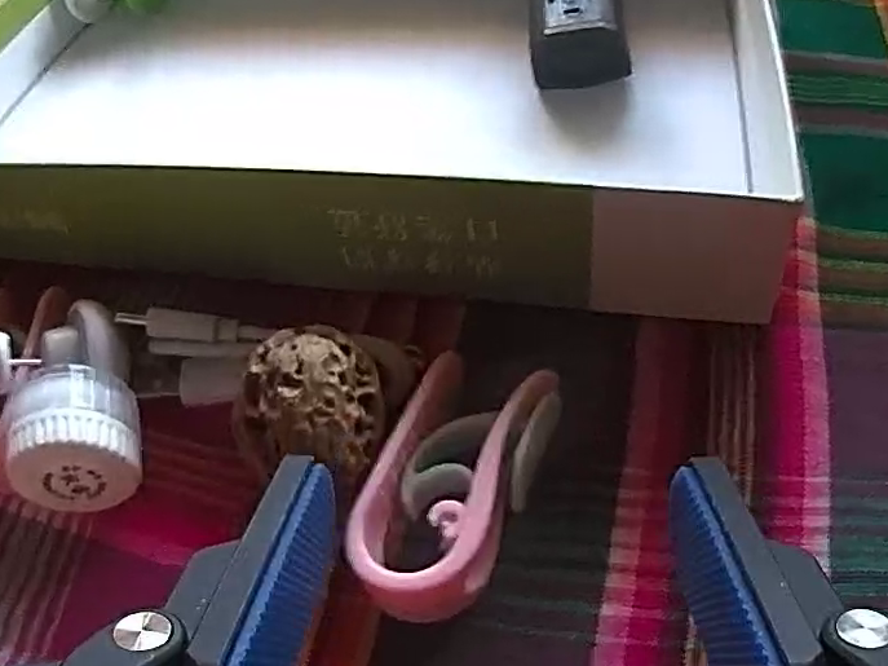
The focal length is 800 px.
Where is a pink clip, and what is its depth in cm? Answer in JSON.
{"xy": [418, 479], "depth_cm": 12.7}
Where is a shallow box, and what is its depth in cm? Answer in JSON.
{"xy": [331, 110], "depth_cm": 21.5}
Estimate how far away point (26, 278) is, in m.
0.185
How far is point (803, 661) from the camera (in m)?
0.070
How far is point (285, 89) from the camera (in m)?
0.224
